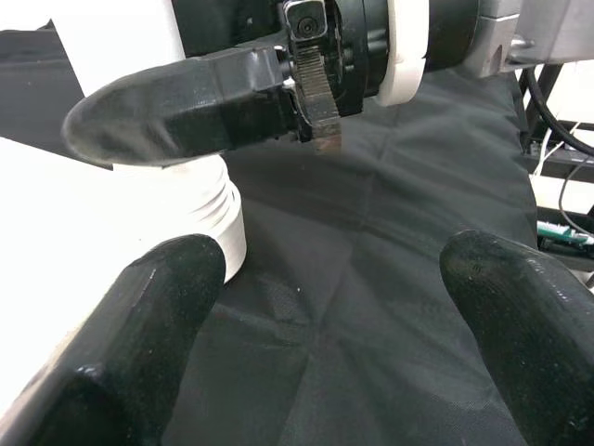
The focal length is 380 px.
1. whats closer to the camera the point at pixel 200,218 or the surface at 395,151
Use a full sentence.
Comparing how far the point at pixel 200,218 and the surface at 395,151 are from the camera, the nearer is the point at pixel 200,218.
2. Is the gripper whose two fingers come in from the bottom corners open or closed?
Open
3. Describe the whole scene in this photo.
Dark, rounded gripper fingers reach in from the lower left and lower right over a creased black sheet. Another piece of robotic hardware with a dark, rounded finger extends across the top, in front of a white ridged object on the left. Cables and a dark frame are visible at the right edge.
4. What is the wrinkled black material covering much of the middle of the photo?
A black cloth or sheet
